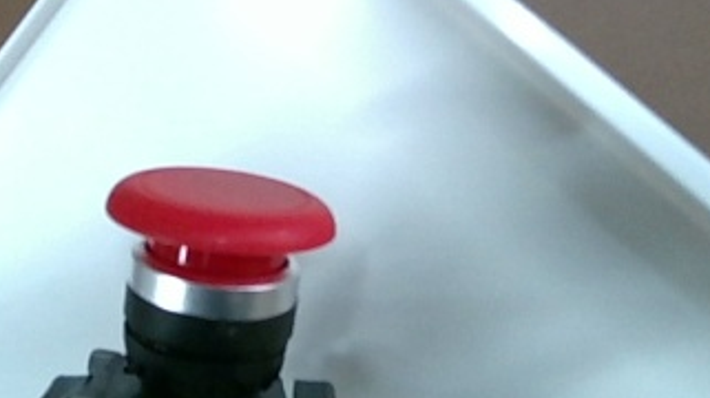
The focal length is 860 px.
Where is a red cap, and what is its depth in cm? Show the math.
Pixel: (215, 226)
Opposite edges: (127, 226), (335, 226)
Size in pixels = 335 - 127 = 208 px
Physical size ≈ 3.7 cm
Depth = focal length · physical size / size in pixels = 860 · 3.7 / 208 = 15.3 cm
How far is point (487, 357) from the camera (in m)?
0.21
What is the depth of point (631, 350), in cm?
20.2
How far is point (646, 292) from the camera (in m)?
0.20
